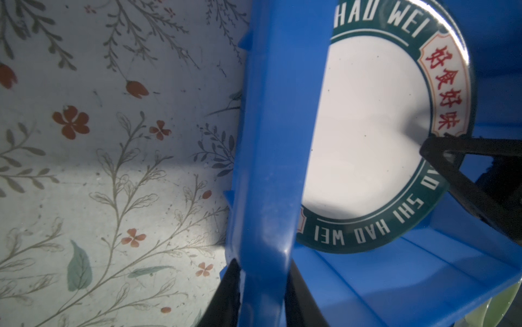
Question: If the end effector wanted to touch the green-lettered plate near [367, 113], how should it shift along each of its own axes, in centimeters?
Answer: The hand-frame displacement from the fingertips to the green-lettered plate near [367, 113] is 9.2 cm to the right, 5.3 cm up and 9.3 cm forward.

